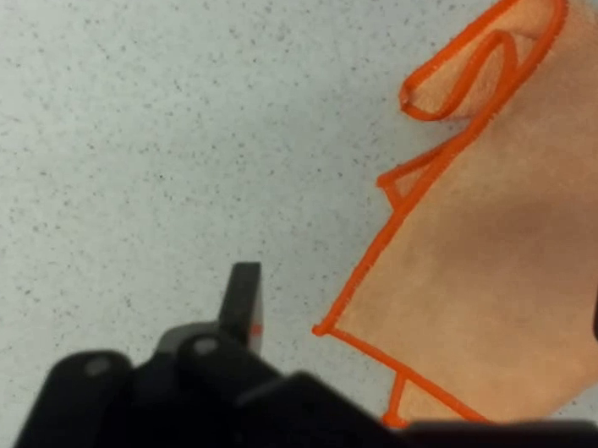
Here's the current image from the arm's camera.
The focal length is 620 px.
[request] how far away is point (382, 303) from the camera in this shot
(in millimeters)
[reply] 303 millimeters
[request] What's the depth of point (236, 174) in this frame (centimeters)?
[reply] 27.9 centimeters
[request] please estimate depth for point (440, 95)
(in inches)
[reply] 10.1 inches
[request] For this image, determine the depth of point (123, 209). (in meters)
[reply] 0.288 meters
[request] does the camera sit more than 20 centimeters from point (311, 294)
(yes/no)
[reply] yes
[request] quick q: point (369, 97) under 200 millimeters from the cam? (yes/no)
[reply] no
